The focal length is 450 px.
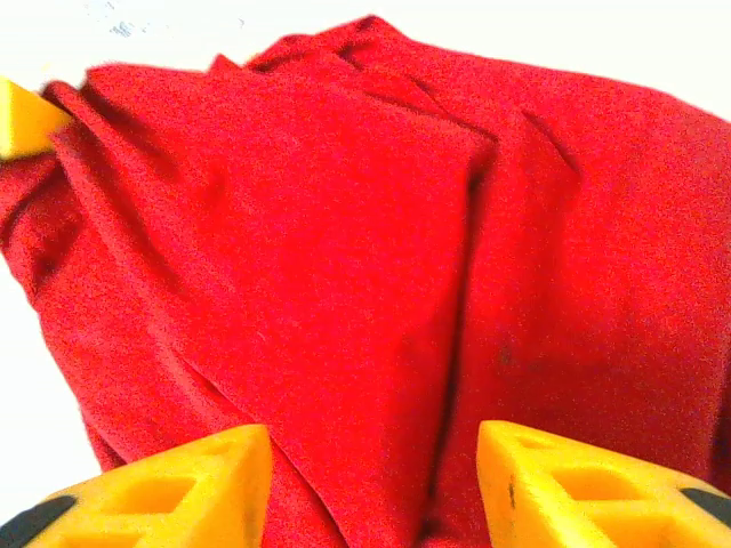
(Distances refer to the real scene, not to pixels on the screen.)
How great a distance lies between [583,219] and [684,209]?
0.044m

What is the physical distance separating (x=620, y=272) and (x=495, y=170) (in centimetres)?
7.3

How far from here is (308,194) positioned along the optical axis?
0.696 ft

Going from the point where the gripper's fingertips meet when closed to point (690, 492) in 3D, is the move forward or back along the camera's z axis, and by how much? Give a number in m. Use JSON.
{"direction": "back", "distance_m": 0.031}

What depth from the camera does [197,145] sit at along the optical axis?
0.726 feet

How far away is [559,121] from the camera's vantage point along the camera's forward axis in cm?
23.6

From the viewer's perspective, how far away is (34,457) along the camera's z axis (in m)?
0.268

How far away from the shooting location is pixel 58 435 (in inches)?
10.57

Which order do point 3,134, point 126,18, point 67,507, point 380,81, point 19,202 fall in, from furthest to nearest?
point 126,18 > point 380,81 > point 19,202 > point 3,134 > point 67,507

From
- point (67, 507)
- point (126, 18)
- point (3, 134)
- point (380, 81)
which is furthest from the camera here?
point (126, 18)

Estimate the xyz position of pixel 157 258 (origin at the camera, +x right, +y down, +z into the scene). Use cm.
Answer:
(-9.7, -0.7, 20.4)

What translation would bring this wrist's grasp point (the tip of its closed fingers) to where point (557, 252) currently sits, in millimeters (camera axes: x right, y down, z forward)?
(86, -45, 113)

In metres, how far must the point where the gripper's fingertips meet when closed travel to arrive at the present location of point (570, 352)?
0.131

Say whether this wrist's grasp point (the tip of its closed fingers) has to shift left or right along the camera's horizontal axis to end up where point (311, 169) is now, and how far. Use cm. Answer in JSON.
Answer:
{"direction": "left", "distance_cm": 2.9}

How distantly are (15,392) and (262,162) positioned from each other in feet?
0.767

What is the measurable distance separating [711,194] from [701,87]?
78mm

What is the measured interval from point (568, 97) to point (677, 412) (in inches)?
6.49

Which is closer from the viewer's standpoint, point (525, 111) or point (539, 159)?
point (539, 159)

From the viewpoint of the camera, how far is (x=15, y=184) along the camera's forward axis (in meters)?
0.215

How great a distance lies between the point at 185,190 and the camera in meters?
0.211

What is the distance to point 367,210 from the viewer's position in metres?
0.209

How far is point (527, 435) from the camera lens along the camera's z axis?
0.270ft

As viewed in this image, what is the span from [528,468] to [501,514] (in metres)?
0.016

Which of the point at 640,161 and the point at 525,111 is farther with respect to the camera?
the point at 525,111

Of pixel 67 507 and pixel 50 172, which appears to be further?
pixel 50 172

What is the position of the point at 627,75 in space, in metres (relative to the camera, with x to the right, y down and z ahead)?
(0.148, -0.113, 0.253)

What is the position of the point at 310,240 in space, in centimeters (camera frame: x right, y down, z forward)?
(-2.7, -1.5, 20.5)
